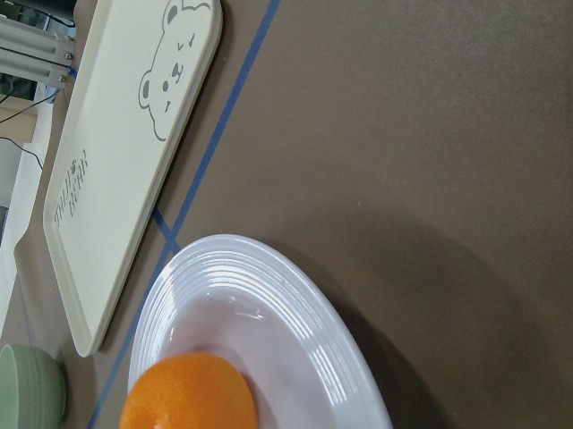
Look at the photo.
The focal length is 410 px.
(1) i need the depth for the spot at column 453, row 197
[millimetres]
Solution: 166 mm
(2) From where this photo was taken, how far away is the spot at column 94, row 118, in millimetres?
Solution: 483 mm
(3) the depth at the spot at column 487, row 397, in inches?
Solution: 5.9 in
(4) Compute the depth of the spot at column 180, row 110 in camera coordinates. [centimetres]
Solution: 30.8 cm
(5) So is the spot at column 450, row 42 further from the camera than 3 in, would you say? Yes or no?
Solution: Yes
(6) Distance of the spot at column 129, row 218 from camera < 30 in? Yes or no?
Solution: Yes
